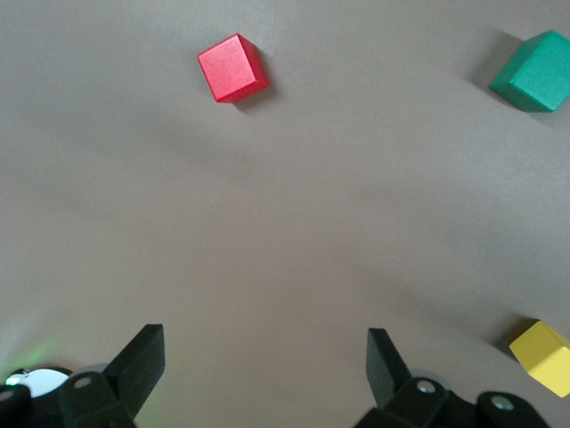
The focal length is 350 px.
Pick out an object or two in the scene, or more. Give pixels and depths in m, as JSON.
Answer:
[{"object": "red block", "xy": [233, 69], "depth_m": 0.339}]

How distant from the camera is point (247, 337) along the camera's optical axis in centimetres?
49.2

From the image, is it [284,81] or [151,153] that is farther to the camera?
[151,153]

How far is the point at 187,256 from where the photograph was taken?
46.9 centimetres

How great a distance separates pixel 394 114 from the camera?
1.222 ft

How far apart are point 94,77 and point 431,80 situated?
15.41 inches

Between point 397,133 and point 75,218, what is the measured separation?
1.455ft

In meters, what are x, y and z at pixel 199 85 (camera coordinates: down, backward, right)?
(-0.154, -0.400, -0.103)

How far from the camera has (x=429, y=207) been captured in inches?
15.53

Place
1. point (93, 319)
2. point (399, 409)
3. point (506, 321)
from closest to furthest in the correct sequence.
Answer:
point (399, 409), point (506, 321), point (93, 319)

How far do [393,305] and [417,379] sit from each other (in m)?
0.347

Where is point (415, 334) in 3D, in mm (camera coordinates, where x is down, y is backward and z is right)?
(152, -445, 166)

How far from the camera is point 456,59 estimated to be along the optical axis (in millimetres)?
346

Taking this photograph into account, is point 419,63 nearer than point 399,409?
No

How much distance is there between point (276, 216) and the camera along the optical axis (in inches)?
16.93

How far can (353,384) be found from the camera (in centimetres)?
48.4

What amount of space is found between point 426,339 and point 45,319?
1.903 ft

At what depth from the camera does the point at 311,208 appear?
419 millimetres
